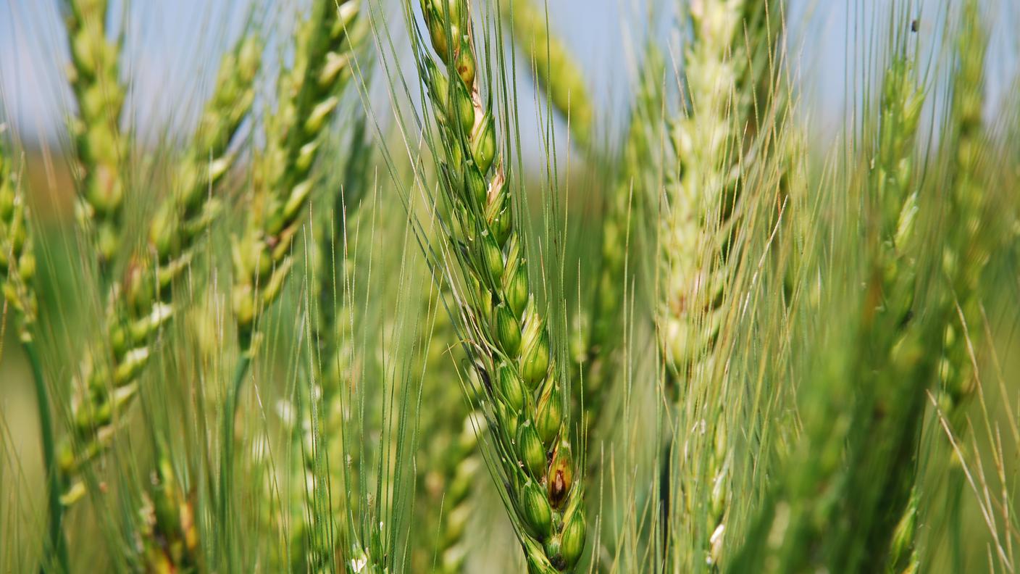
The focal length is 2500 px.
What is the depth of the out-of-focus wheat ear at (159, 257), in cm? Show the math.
Opposite edges: (255, 36), (66, 480)
Physical span ≈ 9.1 cm
Apparent span = √((255 − 66)² + (480 − 36)²) = 483 px
Distance = focal length × physical span ÷ apparent span = 2500 × 9.1 ÷ 483 = 47.1 cm
